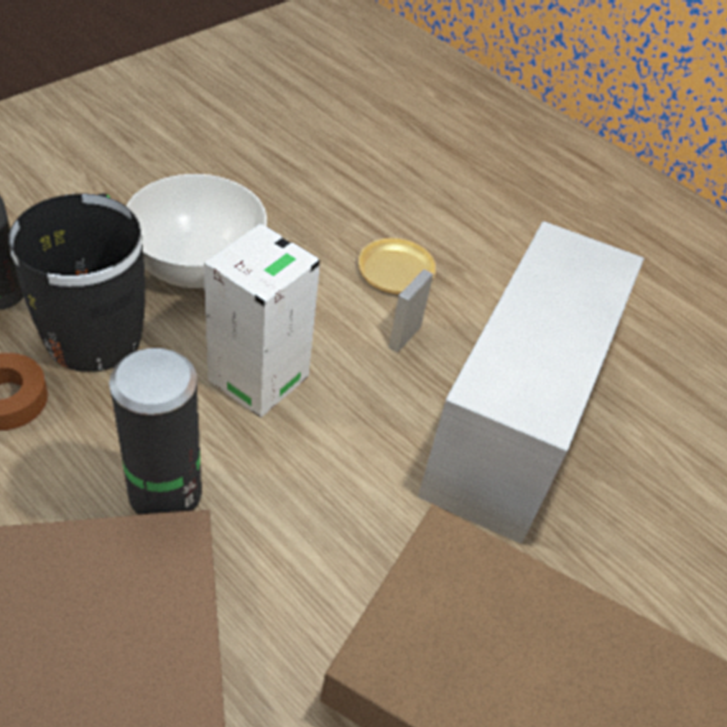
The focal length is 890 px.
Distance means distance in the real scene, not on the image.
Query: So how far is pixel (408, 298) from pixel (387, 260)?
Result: about 129 mm
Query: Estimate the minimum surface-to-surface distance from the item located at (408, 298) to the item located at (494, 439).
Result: about 66 mm
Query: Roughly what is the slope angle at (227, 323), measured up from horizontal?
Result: about 90 degrees
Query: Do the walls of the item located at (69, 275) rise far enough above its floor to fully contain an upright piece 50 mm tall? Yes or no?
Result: yes
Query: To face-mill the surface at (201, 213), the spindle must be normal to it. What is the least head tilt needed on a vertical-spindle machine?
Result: about 50 degrees
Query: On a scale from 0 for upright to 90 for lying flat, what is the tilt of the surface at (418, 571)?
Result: about 90 degrees
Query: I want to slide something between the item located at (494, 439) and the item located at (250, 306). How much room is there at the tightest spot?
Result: about 126 mm
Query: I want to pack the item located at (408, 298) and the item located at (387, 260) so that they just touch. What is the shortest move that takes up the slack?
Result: about 29 mm
